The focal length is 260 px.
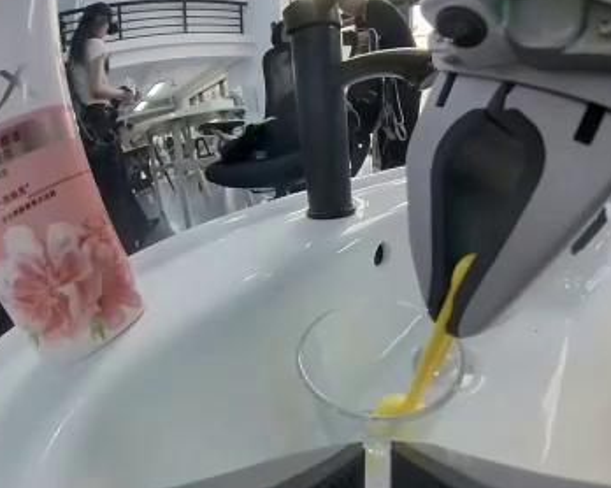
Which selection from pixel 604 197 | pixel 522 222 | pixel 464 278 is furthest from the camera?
pixel 464 278

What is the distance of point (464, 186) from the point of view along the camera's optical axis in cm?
10.2

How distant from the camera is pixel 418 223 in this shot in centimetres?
11.6

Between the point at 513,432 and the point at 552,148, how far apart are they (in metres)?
0.21

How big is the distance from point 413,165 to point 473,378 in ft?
0.65

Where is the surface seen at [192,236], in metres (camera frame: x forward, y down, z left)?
(0.225, -0.009, 0.094)

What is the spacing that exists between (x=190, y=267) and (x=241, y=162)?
1.04 meters

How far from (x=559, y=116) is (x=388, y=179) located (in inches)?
11.92

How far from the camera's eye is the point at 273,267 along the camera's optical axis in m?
0.18

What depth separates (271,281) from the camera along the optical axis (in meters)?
0.17

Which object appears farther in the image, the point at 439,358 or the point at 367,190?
the point at 367,190

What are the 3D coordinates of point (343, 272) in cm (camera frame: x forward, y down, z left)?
(19.8, 2.1, -2.8)

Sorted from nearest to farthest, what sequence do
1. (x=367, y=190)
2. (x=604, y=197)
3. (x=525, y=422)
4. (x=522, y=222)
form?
(x=604, y=197)
(x=522, y=222)
(x=525, y=422)
(x=367, y=190)

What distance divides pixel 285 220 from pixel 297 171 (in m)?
0.85

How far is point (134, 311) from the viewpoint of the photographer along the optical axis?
134 millimetres

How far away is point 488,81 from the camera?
0.08 m

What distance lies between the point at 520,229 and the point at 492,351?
0.686 ft

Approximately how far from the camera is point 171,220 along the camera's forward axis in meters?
2.39

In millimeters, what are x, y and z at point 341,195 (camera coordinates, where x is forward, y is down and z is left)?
(235, -43, -30)

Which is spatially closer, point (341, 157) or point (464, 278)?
point (464, 278)

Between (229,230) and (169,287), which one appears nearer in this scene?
(169,287)

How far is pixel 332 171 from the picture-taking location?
22.6 centimetres

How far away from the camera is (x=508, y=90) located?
7.6cm
